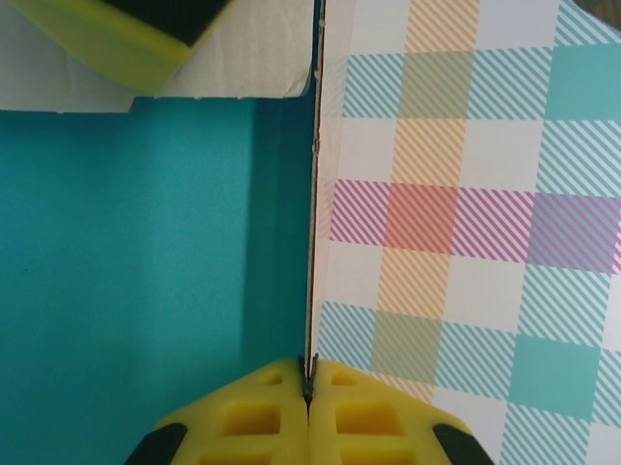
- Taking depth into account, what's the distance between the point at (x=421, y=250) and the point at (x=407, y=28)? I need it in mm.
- 298 mm
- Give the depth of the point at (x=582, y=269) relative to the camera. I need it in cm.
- 46.6 cm
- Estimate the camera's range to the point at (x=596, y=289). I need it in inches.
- 18.2 in
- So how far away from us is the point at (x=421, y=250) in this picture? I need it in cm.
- 52.4 cm
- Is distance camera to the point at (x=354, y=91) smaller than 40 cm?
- no
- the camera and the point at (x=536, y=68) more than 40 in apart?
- no
